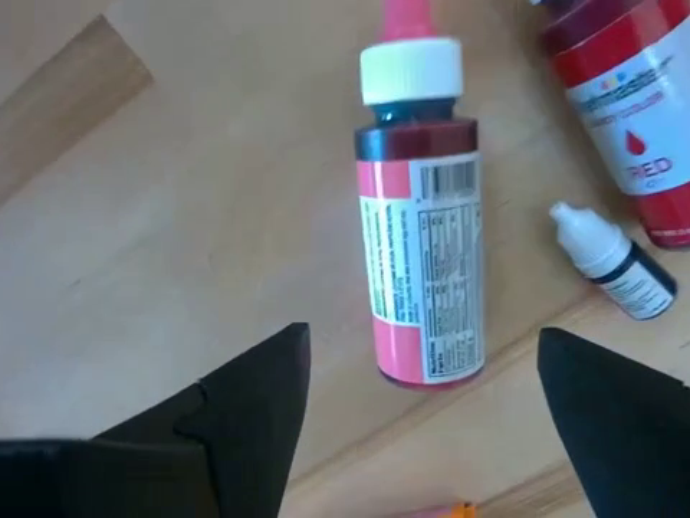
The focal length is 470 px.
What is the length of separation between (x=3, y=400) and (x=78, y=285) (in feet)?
0.189

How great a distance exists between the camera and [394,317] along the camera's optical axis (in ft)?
0.420

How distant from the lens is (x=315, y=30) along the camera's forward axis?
0.455 ft

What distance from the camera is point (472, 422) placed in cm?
17.4

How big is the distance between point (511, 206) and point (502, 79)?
1.56 inches

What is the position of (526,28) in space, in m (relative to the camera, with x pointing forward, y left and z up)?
(0.135, -0.054, 0.069)

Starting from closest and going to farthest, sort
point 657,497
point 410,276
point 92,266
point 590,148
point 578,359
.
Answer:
point 657,497
point 578,359
point 410,276
point 590,148
point 92,266

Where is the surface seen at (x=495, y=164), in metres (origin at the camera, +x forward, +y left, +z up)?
(0.147, -0.048, 0.030)

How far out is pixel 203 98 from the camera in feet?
0.479

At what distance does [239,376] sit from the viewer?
7.9 cm

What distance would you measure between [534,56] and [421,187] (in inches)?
2.42

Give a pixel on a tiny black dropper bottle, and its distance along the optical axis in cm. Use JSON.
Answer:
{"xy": [613, 265], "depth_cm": 13.6}

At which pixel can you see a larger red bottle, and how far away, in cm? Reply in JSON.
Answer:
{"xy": [659, 117], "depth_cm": 11.0}

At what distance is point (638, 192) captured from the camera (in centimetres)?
12.3

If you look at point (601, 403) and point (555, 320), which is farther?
point (555, 320)

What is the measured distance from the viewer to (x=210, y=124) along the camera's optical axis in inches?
5.83

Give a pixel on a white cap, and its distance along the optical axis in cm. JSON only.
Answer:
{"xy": [413, 72], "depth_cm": 11.3}

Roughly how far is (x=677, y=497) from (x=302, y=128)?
5.05 inches

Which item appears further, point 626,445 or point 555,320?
point 555,320

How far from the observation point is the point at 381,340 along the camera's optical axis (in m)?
0.134
